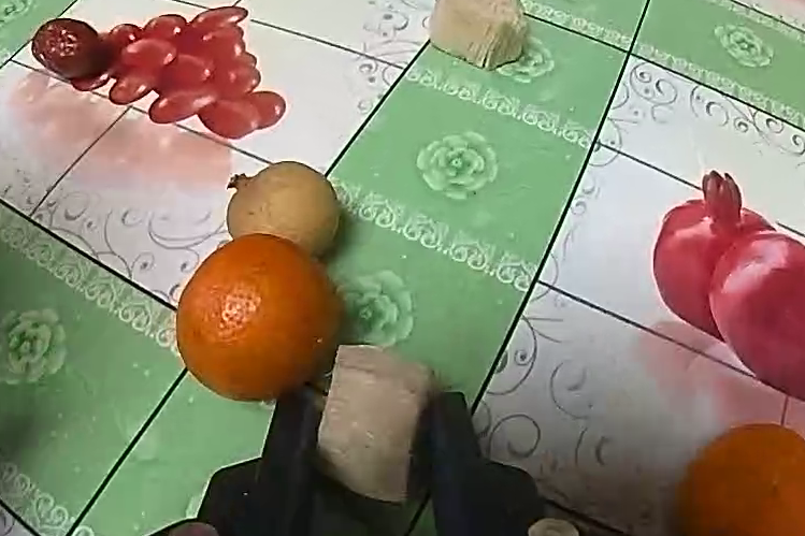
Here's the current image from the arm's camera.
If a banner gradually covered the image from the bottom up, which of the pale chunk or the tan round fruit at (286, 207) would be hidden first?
the pale chunk
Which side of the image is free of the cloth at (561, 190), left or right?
left
